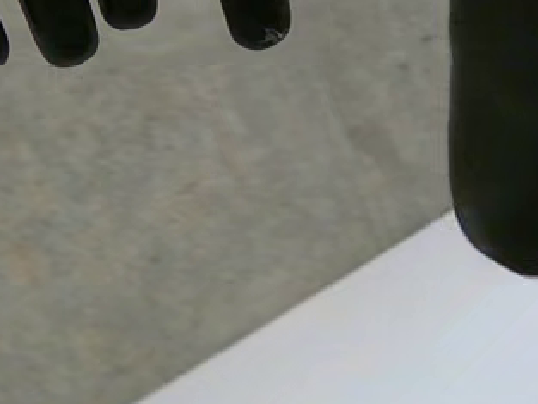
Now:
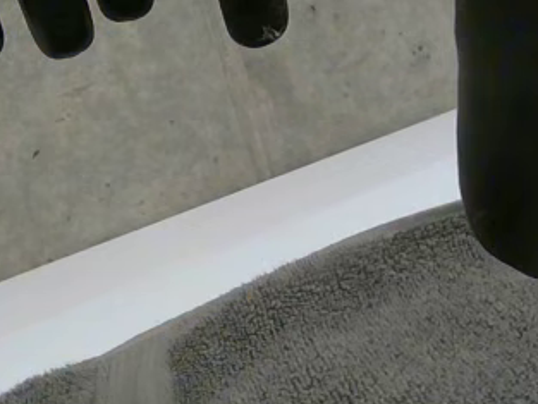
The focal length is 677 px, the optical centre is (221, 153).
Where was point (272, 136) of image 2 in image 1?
[385, 203]
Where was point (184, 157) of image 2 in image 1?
[303, 239]
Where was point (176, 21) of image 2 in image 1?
[275, 100]
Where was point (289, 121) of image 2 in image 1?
[399, 185]
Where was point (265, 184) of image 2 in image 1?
[389, 255]
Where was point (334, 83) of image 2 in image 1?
[436, 139]
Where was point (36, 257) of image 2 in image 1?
[169, 369]
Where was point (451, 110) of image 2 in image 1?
out of view
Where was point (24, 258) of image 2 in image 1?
[157, 373]
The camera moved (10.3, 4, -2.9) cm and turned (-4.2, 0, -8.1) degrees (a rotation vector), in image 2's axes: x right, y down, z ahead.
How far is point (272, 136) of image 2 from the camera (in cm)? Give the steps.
Same point in image 1: (385, 203)
Lens distortion: small
Corrected for the turn = (385, 203) rotated by (4.2, 0, 8.1) degrees = (379, 176)
Parallax in x = 379 - 272 = 107 px
Pixels from centre = 379 - 221 = 158 px
Depth = (focal length × move right - pixels from centre × move ahead) / parallax = (677 × 10.3 - 158 × (-2.9)) / 107 = (6973.1 - (-458.2)) / 107 = 7431.3 / 107 = 69.5 cm
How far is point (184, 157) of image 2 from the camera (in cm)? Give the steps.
Same point in image 1: (303, 239)
Lens distortion: small
Corrected for the turn = (303, 239) rotated by (4.2, 0, 8.1) degrees = (293, 200)
Parallax in x = 293 - 184 = 109 px
Pixels from centre = 293 - 221 = 72 px
Depth = (focal length × move right - pixels from centre × move ahead) / parallax = (677 × 10.3 - 72 × (-2.9)) / 109 = (6973.1 - (-208.8)) / 109 = 7181.9 / 109 = 65.9 cm
